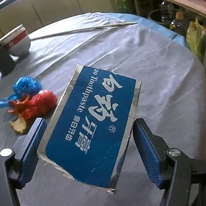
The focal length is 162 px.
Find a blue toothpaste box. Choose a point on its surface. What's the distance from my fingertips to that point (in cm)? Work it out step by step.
Where the fingertips would meet: at (88, 121), depth ≈ 13.1 cm
Blue toothpaste box: at (91, 125), depth ≈ 10.2 cm
Forward = object depth - fingertip depth = 10.2 - 13.1 = -2.9 cm
Right of the fingertips ≈ 0.2 cm
Down from the fingertips ≈ -0.5 cm
Straight-line distance = √(forward² + right² + down²) = √((-2.9)² + 0.2² + (-0.5)²) = 2.9 cm
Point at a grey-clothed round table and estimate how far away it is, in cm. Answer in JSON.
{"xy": [154, 67], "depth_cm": 36.1}
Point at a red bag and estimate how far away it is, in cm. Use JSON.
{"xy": [43, 103], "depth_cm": 34.3}
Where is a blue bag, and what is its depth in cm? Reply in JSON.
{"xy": [27, 84], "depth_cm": 37.5}
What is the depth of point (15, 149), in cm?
7.9
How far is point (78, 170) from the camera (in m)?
0.085
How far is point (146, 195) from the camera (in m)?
0.184
